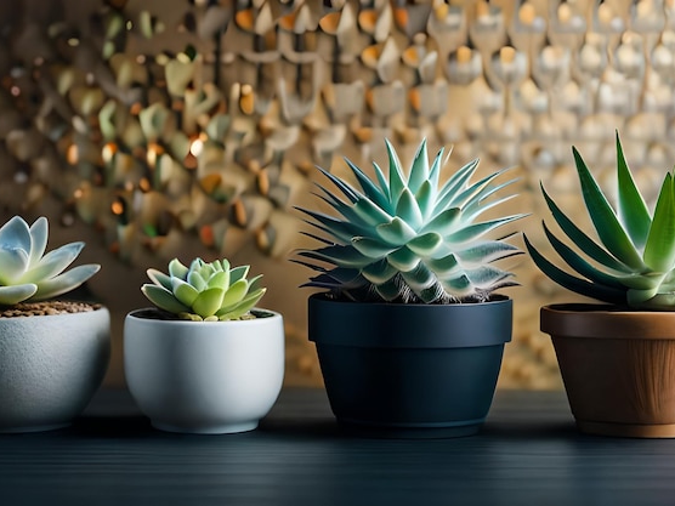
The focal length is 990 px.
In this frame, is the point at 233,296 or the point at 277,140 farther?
the point at 277,140

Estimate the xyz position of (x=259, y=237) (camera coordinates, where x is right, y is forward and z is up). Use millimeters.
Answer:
(-79, 1000, 16)

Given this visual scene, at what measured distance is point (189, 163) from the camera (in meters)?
1.00

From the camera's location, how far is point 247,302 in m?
0.81

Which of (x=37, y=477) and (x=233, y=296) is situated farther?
(x=233, y=296)

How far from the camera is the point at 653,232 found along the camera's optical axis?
767 mm

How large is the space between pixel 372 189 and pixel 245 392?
19cm

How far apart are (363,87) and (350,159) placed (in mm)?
73

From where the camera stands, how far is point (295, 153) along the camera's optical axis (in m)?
1.00

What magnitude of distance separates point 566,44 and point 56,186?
53 cm

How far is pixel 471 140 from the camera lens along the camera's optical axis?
0.99 m

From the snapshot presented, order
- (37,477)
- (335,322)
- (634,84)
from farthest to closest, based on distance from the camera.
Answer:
1. (634,84)
2. (335,322)
3. (37,477)

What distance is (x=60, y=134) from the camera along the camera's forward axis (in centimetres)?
100

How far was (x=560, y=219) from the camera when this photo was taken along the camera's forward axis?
836 mm

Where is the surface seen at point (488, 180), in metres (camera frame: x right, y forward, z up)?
(0.13, 0.83, 0.06)

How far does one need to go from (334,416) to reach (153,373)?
177mm

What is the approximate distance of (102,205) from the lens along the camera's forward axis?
3.28 feet

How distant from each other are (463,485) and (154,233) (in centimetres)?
47

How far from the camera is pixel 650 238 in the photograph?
2.53 ft

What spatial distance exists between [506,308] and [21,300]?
0.40 meters

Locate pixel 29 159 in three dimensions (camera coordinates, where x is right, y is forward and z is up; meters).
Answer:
(-0.31, 1.00, 0.09)

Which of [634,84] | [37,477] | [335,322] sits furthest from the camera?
[634,84]
